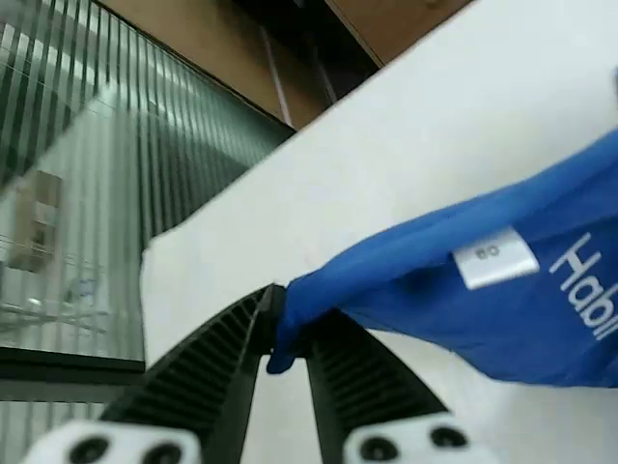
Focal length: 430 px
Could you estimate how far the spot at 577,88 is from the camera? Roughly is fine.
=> 363mm.
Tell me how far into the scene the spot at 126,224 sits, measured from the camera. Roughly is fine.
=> 791mm.
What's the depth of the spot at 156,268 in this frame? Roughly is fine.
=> 659mm.
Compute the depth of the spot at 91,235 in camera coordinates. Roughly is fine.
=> 730mm.
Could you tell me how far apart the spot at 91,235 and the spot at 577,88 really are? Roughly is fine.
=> 703mm.
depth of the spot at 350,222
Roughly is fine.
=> 465mm.
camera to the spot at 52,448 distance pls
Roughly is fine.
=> 69mm.
